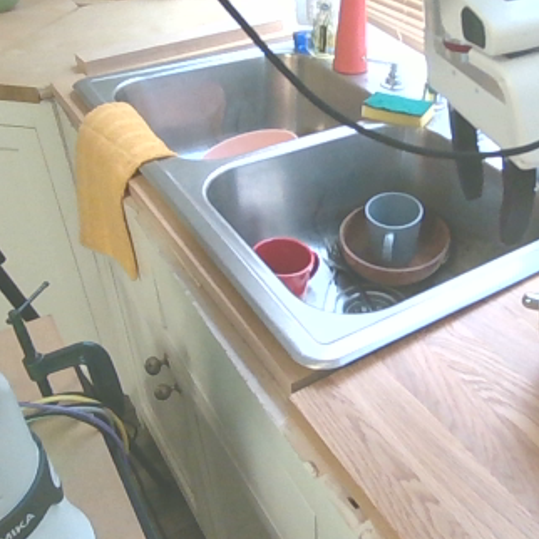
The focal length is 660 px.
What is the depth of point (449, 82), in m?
0.557
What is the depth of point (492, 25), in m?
0.417
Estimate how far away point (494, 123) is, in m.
0.485
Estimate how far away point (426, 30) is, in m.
0.580
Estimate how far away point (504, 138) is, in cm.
47.4
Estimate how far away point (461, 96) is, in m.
0.538
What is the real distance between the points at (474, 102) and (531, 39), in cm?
9.7
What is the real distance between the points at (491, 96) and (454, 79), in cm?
7.2
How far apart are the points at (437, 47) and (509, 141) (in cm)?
14.6
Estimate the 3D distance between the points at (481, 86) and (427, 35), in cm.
11.3
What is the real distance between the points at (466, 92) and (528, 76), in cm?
10.2
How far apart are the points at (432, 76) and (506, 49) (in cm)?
17.7
